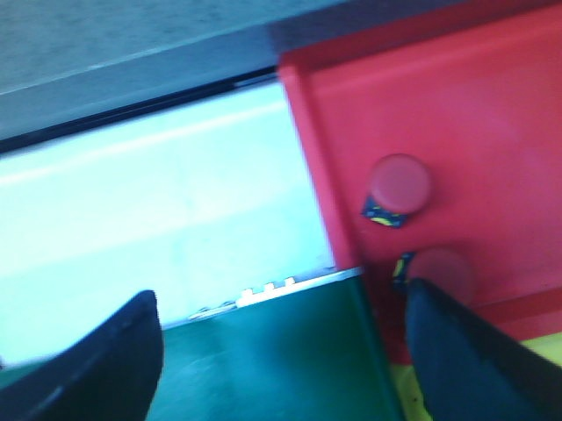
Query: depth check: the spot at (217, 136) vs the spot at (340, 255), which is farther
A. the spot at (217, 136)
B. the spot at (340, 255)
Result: A. the spot at (217, 136)
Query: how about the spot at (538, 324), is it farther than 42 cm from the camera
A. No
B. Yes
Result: A. No
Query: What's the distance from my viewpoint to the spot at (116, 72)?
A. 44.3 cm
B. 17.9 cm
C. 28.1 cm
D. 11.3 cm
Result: C. 28.1 cm
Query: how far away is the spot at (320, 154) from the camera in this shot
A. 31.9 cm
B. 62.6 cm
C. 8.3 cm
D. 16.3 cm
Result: A. 31.9 cm
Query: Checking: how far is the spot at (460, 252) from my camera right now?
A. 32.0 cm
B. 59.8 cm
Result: A. 32.0 cm
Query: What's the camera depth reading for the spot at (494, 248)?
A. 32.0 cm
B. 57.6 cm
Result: A. 32.0 cm
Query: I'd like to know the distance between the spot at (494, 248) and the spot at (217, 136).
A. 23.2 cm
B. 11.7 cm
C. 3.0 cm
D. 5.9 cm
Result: A. 23.2 cm
